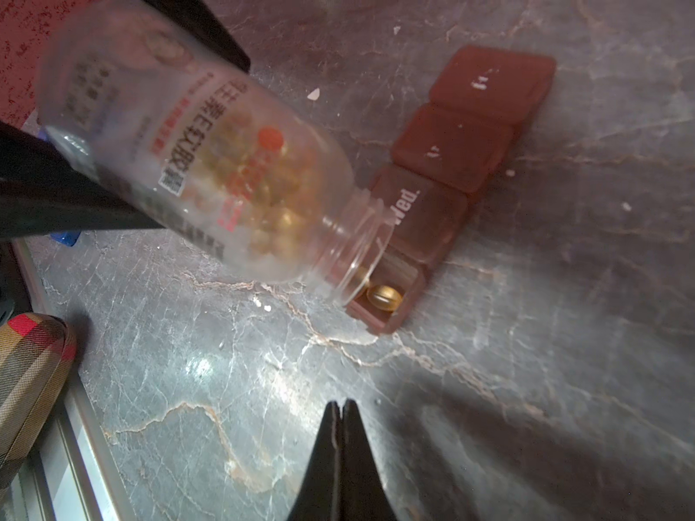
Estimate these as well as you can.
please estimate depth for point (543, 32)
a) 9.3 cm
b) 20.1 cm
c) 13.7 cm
c) 13.7 cm
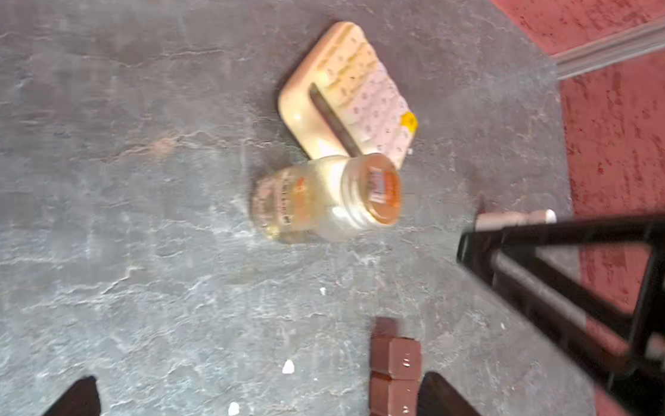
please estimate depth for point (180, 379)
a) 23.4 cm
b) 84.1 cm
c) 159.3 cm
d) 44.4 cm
a) 23.4 cm
